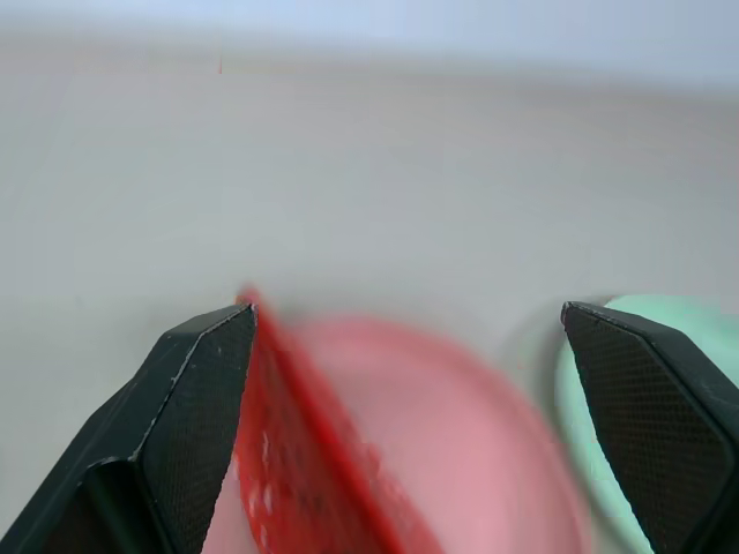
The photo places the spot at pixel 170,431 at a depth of 2.5 inches.
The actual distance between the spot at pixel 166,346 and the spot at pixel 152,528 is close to 1.0 inches.
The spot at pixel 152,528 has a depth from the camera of 2.4 inches.
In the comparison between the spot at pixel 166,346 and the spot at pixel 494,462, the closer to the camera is the spot at pixel 166,346.
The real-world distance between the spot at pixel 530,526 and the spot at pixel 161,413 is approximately 7.8 inches.
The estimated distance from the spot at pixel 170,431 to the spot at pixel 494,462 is 7.7 inches.
